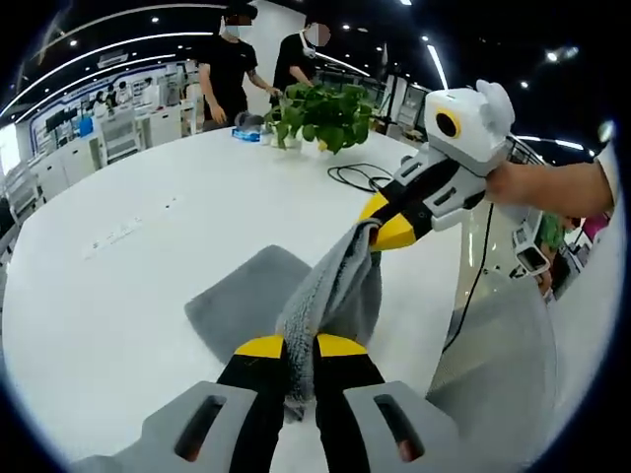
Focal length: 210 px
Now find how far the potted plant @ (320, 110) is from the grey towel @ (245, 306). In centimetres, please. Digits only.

58.9

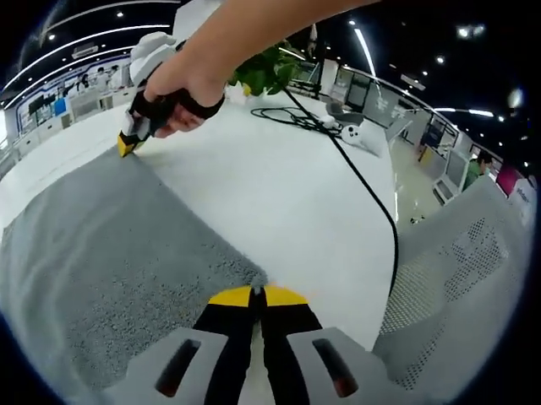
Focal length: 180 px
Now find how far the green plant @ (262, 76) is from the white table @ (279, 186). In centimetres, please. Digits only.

44.5

